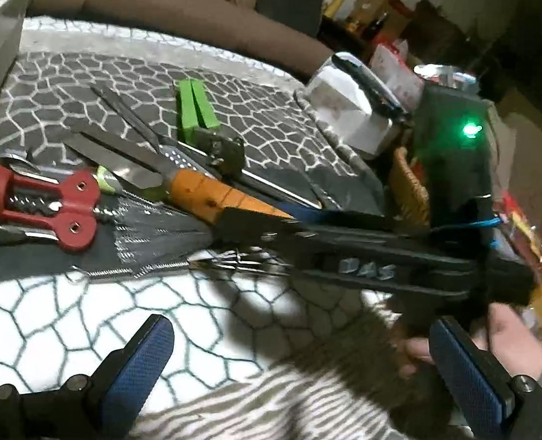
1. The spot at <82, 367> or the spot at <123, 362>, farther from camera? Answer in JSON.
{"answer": "spot at <82, 367>"}
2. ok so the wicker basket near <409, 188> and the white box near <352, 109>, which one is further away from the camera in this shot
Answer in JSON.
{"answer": "white box"}
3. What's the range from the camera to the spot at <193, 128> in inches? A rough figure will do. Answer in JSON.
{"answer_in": 11}
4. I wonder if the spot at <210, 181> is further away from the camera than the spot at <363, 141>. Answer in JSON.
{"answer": false}
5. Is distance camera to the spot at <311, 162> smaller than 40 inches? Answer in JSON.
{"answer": true}
